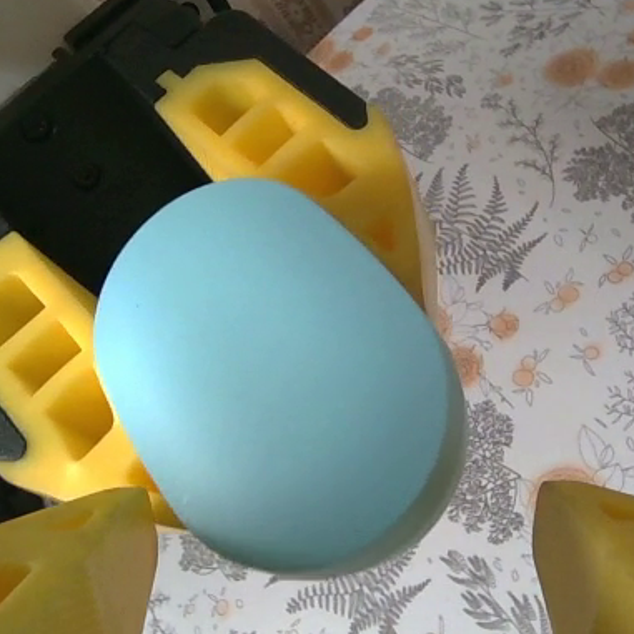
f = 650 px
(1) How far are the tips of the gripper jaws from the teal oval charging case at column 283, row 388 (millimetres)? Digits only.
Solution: 26
